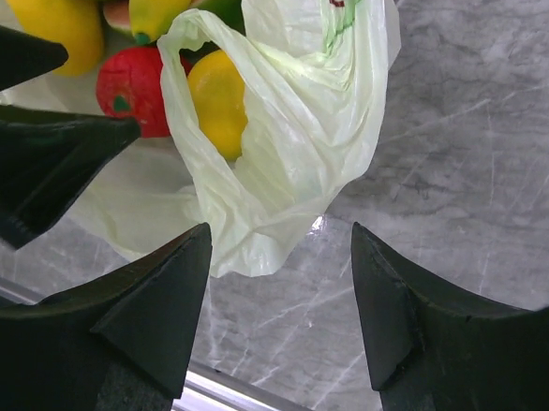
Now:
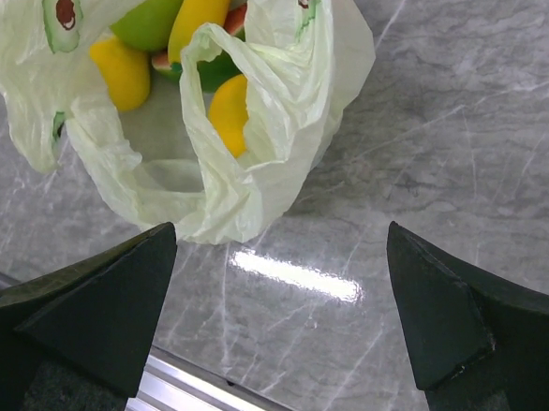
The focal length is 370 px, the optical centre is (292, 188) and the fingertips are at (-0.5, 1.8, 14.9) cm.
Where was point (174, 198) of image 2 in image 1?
[145, 200]
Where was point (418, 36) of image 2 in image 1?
[443, 7]
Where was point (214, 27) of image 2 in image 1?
[205, 16]
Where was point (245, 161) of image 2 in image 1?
[249, 179]
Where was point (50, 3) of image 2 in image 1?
out of view
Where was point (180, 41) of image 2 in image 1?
[146, 5]
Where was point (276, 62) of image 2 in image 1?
[301, 81]
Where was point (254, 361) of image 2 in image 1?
[244, 356]
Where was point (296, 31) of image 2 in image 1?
[325, 36]
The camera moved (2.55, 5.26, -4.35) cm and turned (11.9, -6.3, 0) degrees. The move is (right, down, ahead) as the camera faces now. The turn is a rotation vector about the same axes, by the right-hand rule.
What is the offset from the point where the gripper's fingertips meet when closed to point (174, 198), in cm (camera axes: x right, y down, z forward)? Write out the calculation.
Match in image 1: (145, 200)
Lens distortion: small
With the camera's turn undone = (145, 200) rotated by (-11.9, 6.3, 0) degrees = (187, 277)
Parallax in y = 277 - 198 = 79 px
Pixels from centre = 277 - 188 = 89 px
Depth = (focal length · move down - pixels from centre · move ahead) / parallax = (370 · 5.26 - 89 · (-4.35)) / 79 = (1946.2 - (-387.15)) / 79 = 2333.35 / 79 = 29.5 cm
Right of the camera = (x - centre x) · depth / focal length = (174 - 292) · 29.5 / 370 = -9.4 cm
Down from the camera = (y - centre y) · depth / focal length = (198 - 188) · 29.5 / 370 = 0.8 cm
From the fingertips = (right, down, depth) - fingertips = (-9.4, 0.8, 29.5) - (-0.5, 1.8, 14.9) = (-8.9, -1.0, 14.6) cm
Between the fingers? no
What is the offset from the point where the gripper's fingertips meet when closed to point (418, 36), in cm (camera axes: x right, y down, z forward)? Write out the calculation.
Match in image 1: (443, 7)
Lens distortion: small
With the camera's turn undone = (443, 7) rotated by (-11.9, 6.3, 0) degrees = (479, 88)
Parallax in x = 479 - 418 = 61 px
Pixels from centre = 479 - 292 = 187 px
Depth = (focal length · move right - pixels from centre · move ahead) / parallax = (370 · 2.55 - 187 · (-4.35)) / 61 = (943.5 - (-813.45)) / 61 = 1756.95 / 61 = 28.8 cm
Right of the camera ≈ 10.0 cm
Down from the camera ≈ -12.0 cm
From the fingertips = (right, down, depth) - fingertips = (10.0, -12.0, 28.8) - (-0.5, 1.8, 14.9) = (10.5, -13.8, 13.9) cm
Between the fingers? no
